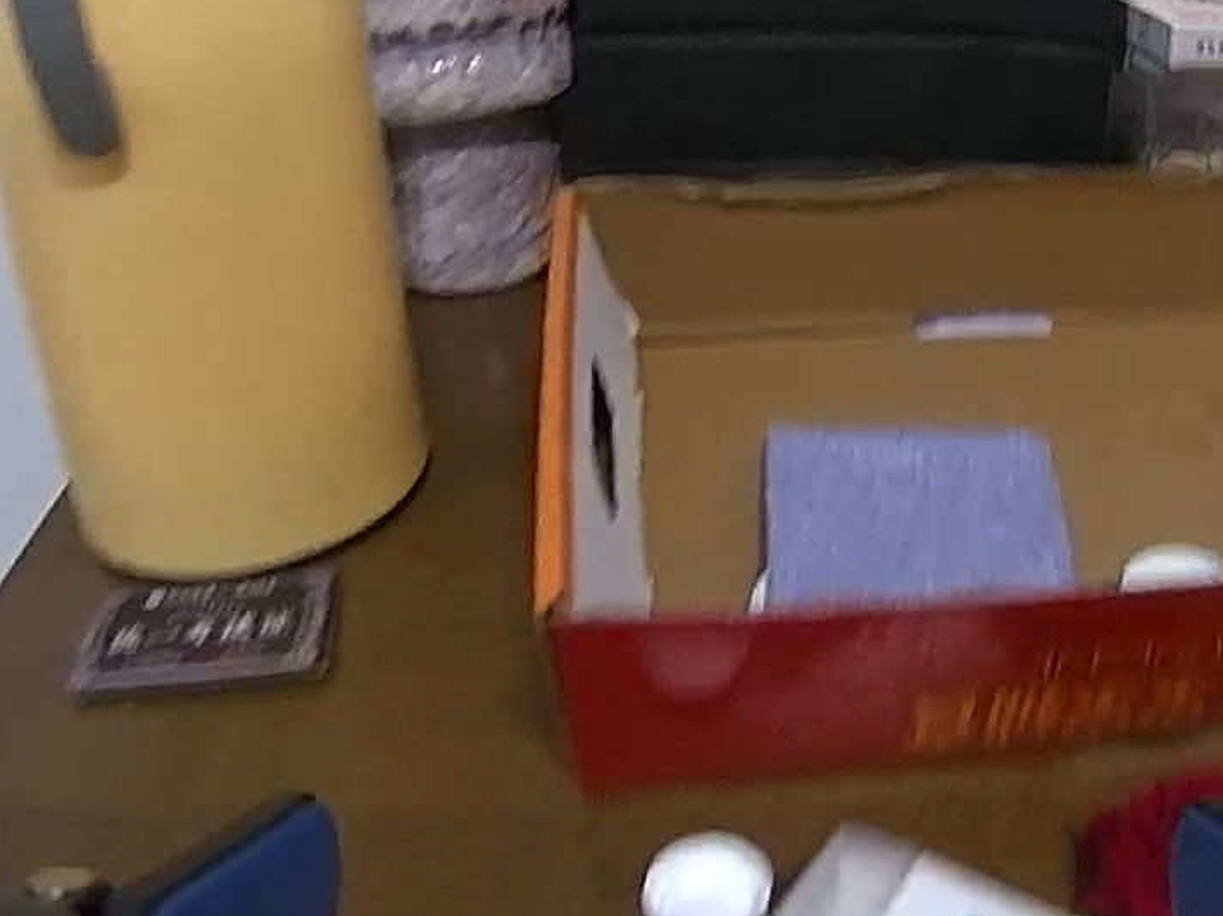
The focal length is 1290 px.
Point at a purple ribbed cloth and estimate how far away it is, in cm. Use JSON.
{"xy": [911, 508], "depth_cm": 41.8}
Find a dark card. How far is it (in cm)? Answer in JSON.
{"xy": [206, 628], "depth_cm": 39.1}
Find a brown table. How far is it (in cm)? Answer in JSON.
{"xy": [449, 778], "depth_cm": 34.4}
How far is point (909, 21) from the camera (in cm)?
56.8
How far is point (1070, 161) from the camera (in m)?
0.599
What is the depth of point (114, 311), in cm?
36.5
